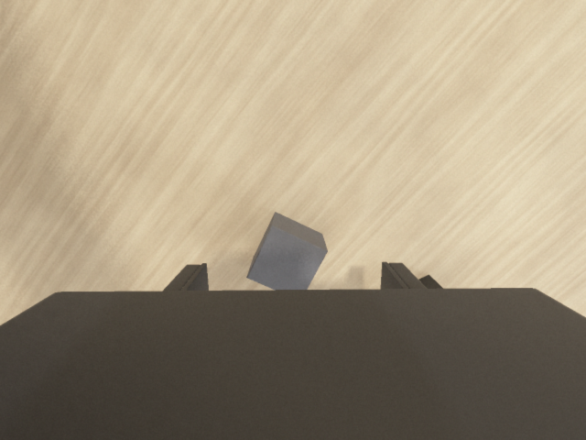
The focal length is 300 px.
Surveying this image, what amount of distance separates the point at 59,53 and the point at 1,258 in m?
0.120

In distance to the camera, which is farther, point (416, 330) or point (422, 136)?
point (422, 136)

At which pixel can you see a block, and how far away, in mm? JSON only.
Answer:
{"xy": [287, 255], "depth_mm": 144}

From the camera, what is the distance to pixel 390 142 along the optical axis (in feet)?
0.525

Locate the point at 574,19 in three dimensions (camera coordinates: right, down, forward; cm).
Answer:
(13.5, -9.6, 14.6)

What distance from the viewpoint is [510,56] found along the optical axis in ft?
0.492

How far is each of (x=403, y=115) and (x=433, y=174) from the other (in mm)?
36

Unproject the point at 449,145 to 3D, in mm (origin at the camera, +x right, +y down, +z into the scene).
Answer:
(82, -39, 161)

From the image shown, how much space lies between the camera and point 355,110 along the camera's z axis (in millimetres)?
156

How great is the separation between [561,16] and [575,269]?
135 millimetres

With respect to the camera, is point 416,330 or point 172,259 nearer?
point 416,330

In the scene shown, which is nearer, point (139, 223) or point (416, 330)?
point (416, 330)

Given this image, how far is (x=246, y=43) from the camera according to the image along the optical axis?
148 mm

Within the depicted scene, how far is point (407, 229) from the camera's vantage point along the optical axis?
0.172 m

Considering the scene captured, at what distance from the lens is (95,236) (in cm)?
17.3

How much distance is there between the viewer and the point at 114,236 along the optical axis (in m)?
0.173

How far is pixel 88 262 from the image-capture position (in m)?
0.177

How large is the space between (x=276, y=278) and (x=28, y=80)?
15.8cm
